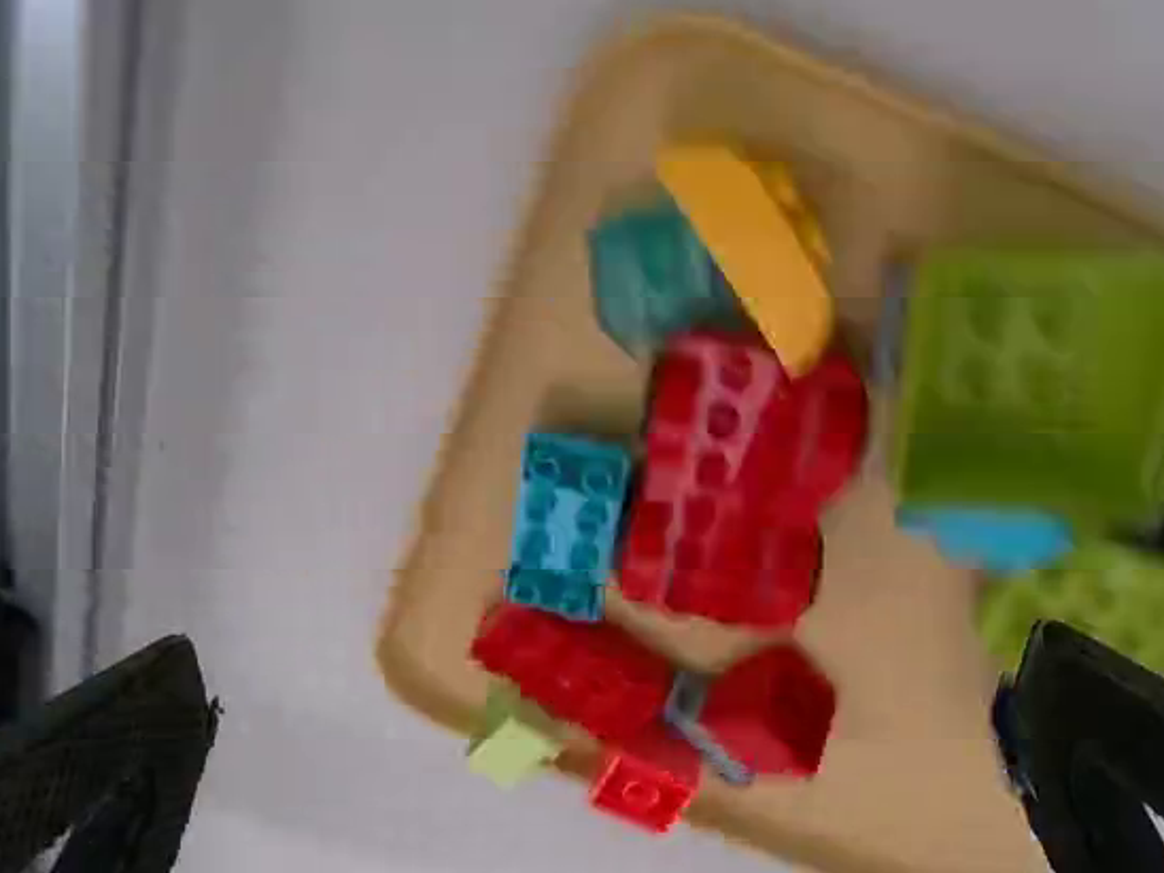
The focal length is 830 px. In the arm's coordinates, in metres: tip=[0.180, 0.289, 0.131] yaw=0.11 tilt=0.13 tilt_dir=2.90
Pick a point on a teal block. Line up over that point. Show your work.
Teal block: pixel (659, 277)
Going straight down, the gripper lands at: (671, 293)
Gap right in the picture ≈ -0.003 m
Gap up in the picture ≈ 0.004 m
Picture right, in the arm's axes = (cos(yaw), sin(yaw)) = (cos(0.11), sin(0.11)) = (0.994, 0.110)
Picture up, in the arm's axes = (-sin(yaw), cos(yaw)) = (-0.110, 0.994)
Move = gap right × picture right + gap up × picture up = -0.003 × (0.994, 0.110) + 0.004 × (-0.110, 0.994) = (-0.003, 0.004) m
Goal = tip + move = (0.180, 0.289) + (-0.003, 0.004) = (0.177, 0.293) m
Distance to move = √((-0.003)² + 0.004²) = 0.005 m
Lined up before the move (within 0.02 m)? 0.005 < 0.02, so yes
